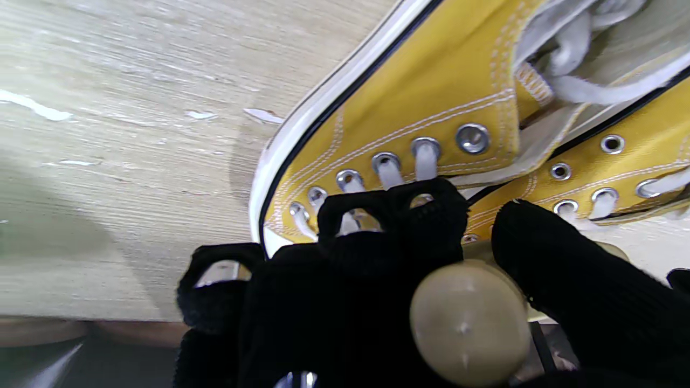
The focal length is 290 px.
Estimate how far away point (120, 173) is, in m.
0.17
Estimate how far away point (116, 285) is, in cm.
28.7
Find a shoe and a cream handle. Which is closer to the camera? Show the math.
Shoe: pixel (409, 123), depth ≈ 10.2 cm
Cream handle: pixel (468, 321), depth ≈ 7.4 cm
Depths: 7.4 < 10.2
Answer: cream handle
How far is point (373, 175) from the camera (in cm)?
11.9
